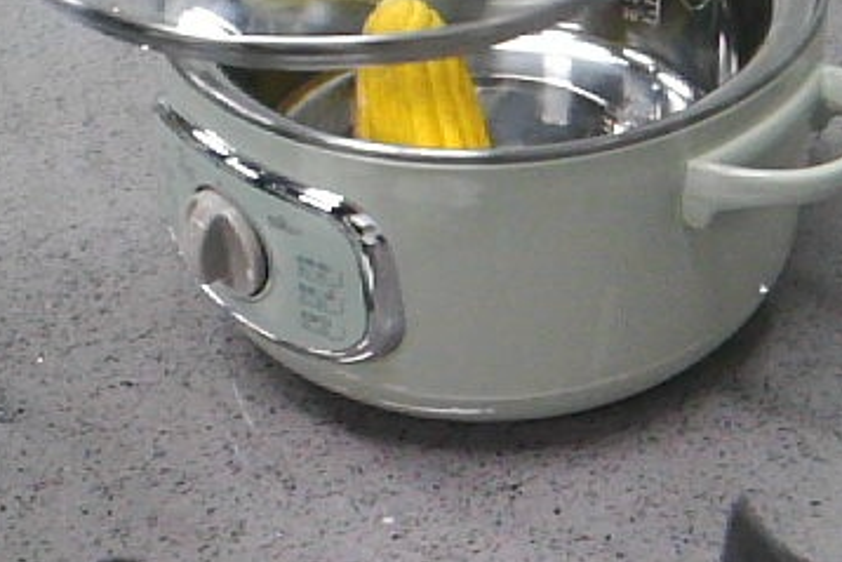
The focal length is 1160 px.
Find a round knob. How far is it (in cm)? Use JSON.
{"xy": [219, 241], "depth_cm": 38.4}
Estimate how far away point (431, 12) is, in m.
0.48
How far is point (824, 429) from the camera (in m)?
0.43
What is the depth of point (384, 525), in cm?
40.8
